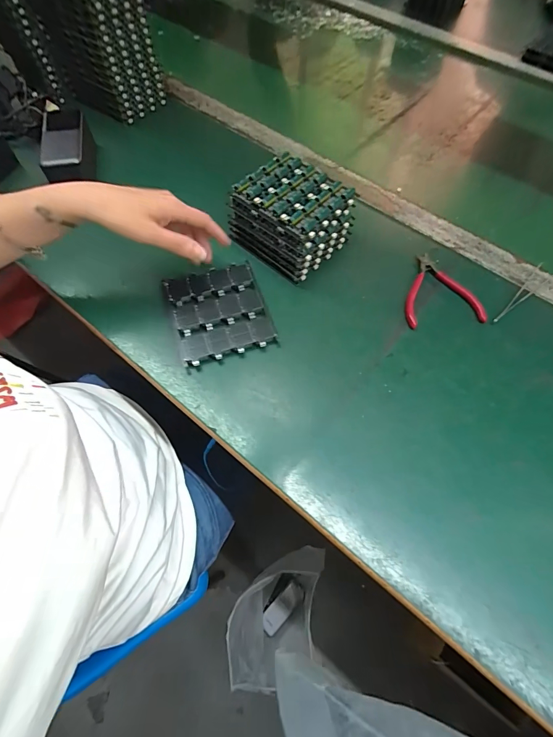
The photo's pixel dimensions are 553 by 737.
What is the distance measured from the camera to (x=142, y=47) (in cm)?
56.7

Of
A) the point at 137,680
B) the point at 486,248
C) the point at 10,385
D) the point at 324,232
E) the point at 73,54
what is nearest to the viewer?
the point at 10,385

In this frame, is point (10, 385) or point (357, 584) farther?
point (357, 584)

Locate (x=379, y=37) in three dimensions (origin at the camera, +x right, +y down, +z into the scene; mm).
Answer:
(240, -768, 797)

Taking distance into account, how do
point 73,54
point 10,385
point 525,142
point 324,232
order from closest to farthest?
1. point 10,385
2. point 324,232
3. point 73,54
4. point 525,142

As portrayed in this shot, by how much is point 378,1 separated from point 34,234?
1037 millimetres

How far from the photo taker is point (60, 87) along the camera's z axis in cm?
60.7

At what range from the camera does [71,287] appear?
0.475m

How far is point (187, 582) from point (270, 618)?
0.541 meters

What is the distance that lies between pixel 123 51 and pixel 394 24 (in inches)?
26.27

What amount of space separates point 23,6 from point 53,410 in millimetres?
680

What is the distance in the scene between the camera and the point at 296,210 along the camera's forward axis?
403 millimetres

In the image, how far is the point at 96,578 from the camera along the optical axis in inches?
10.22

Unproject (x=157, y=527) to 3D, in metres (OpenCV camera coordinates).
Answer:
(-0.140, 0.187, 0.404)

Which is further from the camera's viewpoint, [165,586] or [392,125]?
[392,125]

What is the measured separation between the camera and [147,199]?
345mm

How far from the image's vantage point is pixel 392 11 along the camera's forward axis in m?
0.804

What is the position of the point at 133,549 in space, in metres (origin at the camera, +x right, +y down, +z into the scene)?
(-0.153, 0.193, 0.367)

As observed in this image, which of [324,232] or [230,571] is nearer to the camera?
[324,232]

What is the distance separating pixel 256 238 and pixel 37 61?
527 millimetres

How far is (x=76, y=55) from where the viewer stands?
553 mm

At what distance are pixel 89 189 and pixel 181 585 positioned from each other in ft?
1.571

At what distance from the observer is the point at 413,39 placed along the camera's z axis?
755 mm
